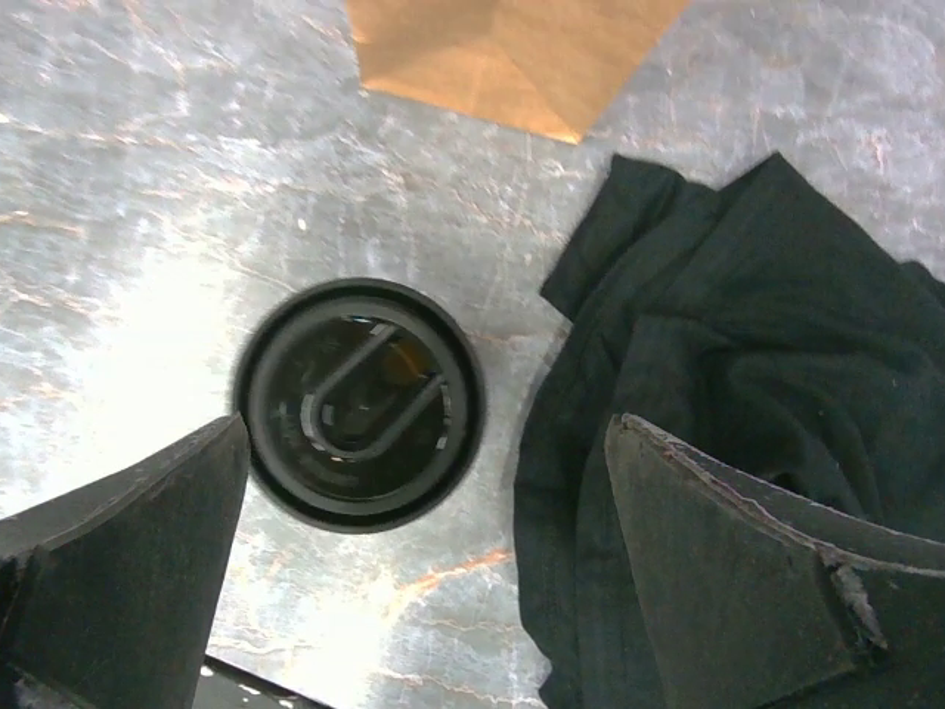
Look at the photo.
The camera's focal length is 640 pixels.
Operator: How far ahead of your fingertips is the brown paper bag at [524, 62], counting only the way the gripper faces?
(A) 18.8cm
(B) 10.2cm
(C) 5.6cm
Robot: A
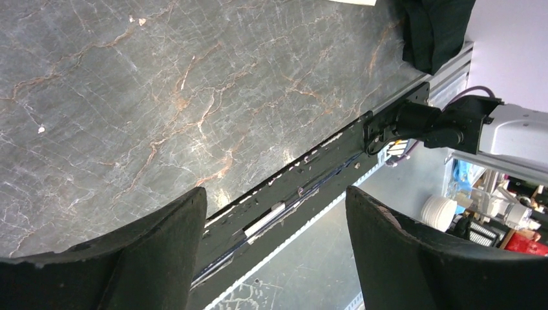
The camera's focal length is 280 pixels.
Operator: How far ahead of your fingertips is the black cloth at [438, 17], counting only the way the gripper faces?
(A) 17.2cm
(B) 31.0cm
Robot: B
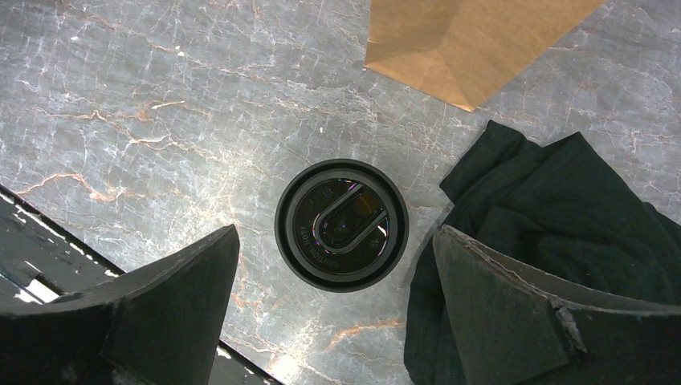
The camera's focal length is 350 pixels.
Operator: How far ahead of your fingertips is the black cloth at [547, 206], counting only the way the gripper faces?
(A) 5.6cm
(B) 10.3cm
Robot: B
